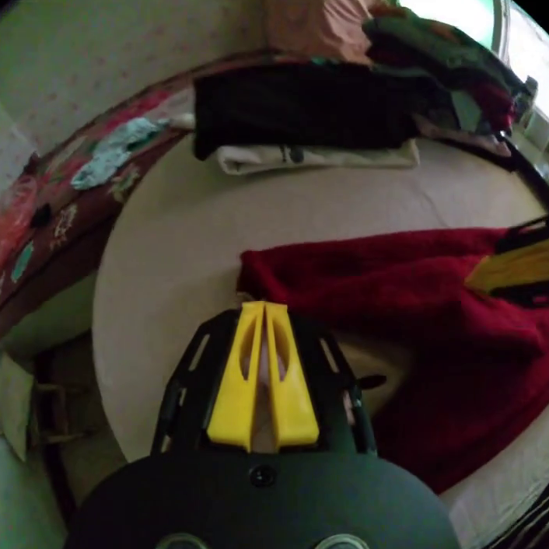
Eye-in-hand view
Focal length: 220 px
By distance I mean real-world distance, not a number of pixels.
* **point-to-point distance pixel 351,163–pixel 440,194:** 6 in
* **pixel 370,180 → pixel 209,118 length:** 10 in
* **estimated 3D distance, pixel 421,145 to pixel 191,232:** 18 in
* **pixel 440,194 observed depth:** 11 in
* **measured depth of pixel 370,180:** 12 in
